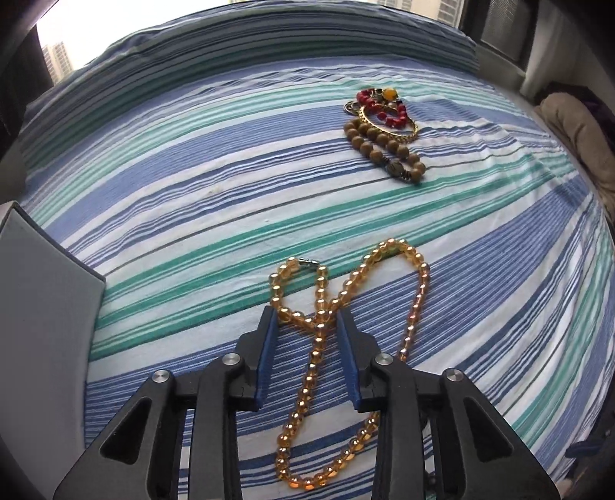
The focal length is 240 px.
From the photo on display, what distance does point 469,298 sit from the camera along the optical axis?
0.128 metres

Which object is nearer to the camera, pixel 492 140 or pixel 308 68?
pixel 492 140

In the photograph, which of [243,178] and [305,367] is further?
[243,178]

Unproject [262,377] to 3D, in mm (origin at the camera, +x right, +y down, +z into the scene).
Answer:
(-15, 44, 75)

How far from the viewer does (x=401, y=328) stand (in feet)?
0.398

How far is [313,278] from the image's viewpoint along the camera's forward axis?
13.6 centimetres

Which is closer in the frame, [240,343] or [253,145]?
[240,343]

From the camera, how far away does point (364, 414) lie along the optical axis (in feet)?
0.327

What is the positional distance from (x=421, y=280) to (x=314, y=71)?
0.333m

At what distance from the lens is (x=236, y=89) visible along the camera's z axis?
0.255m

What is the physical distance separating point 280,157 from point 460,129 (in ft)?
0.766

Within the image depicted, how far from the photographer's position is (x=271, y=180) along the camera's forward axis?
0.171 m

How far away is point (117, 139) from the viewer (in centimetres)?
22.2

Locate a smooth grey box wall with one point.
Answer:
(42, 319)

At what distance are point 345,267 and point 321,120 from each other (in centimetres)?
15.9

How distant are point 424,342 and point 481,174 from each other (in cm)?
18.9

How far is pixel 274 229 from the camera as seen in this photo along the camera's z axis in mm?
150

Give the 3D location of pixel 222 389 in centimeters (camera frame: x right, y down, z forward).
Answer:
(-2.6, 4.3, 6.3)
